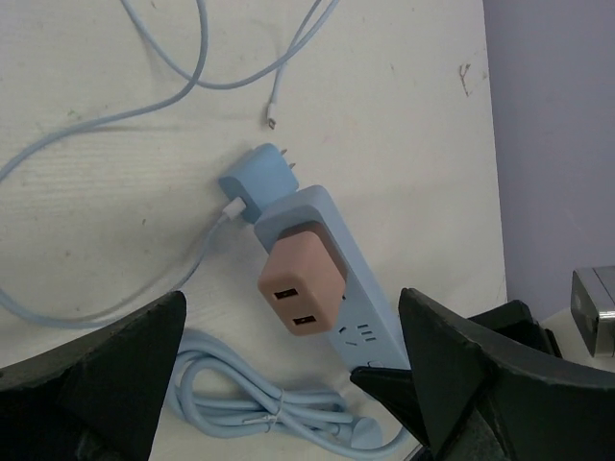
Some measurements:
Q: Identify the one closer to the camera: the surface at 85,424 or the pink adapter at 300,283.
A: the surface at 85,424
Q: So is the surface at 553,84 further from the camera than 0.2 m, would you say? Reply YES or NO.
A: YES
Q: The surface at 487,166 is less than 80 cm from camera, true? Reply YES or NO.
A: YES
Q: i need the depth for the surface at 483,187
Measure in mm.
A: roughly 563 mm
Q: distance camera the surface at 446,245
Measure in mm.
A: roughly 484 mm
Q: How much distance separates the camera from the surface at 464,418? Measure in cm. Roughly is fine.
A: roughly 9 cm
